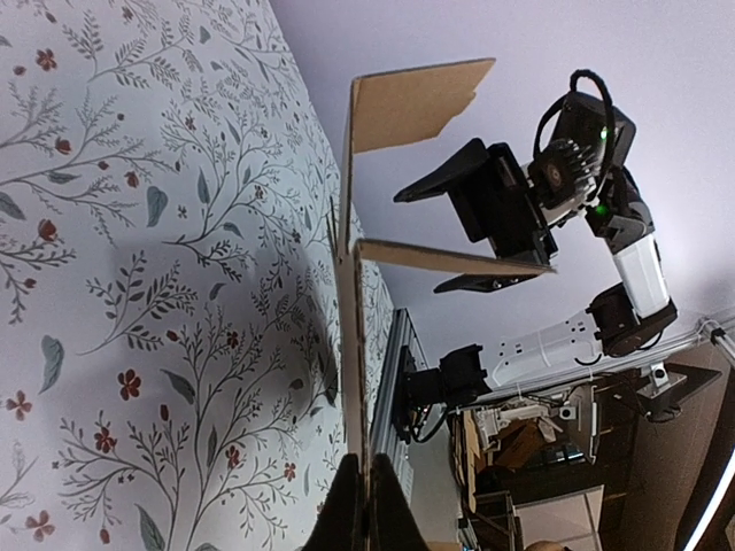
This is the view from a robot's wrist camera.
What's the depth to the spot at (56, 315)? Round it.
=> Its depth is about 6 in.
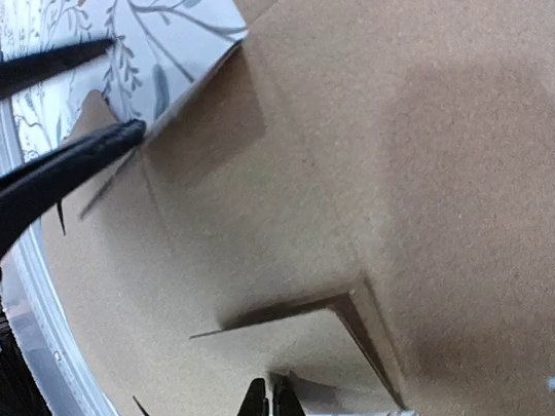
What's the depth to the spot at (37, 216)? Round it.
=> Its depth is about 3 in.
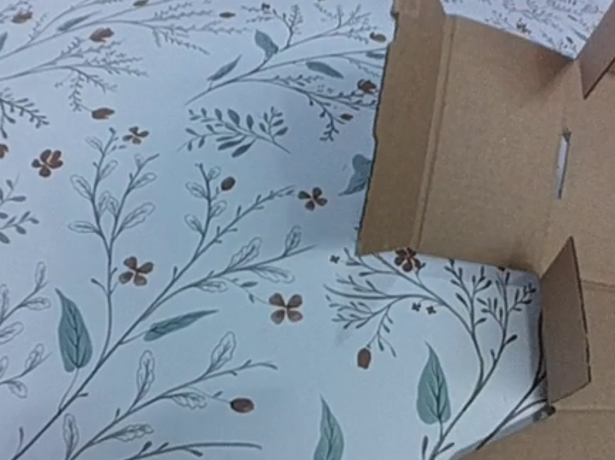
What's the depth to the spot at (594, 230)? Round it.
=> Its depth is about 8 in.
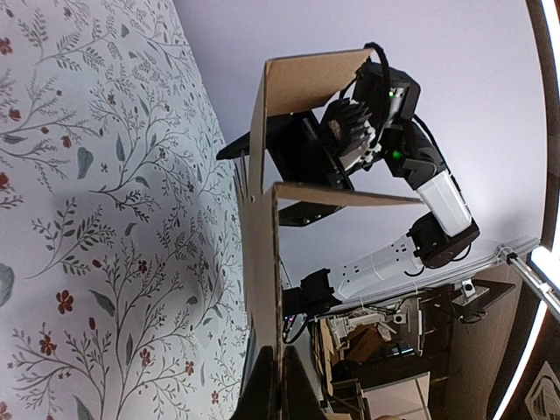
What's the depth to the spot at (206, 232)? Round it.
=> Its depth is about 17 in.
